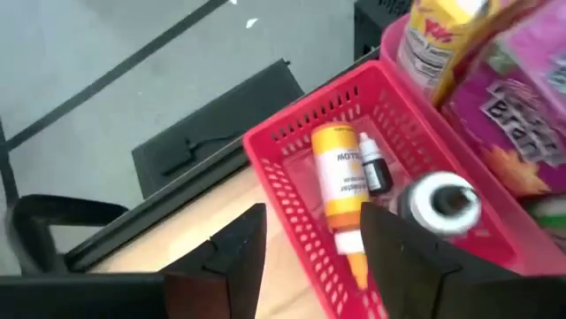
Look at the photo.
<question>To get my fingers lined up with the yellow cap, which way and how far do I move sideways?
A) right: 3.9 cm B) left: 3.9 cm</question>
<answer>A) right: 3.9 cm</answer>
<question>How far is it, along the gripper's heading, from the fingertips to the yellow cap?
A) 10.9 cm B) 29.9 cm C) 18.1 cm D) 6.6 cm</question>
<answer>D) 6.6 cm</answer>
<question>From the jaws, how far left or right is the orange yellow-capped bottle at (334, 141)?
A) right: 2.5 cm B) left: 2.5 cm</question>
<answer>A) right: 2.5 cm</answer>
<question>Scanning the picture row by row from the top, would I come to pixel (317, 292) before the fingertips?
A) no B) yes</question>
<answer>A) no</answer>
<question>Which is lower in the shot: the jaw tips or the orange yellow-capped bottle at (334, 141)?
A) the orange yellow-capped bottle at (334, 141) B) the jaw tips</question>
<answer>B) the jaw tips</answer>
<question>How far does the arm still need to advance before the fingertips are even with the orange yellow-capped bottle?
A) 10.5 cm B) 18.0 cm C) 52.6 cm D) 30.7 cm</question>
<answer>A) 10.5 cm</answer>
